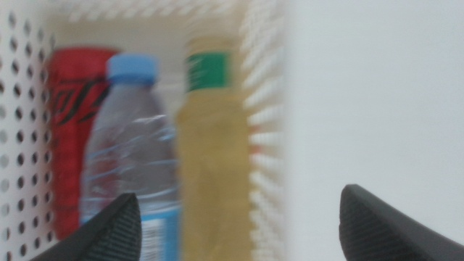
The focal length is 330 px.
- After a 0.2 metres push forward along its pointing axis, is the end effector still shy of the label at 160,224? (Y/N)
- N
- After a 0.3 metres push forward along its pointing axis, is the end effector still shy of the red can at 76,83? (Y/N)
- N
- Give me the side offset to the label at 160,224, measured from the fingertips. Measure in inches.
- Left 1.8 inches
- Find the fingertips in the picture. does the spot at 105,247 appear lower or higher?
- Lower
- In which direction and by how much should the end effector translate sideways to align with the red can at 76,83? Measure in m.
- Left 0.116 metres
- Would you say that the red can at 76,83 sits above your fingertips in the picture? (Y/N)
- Y
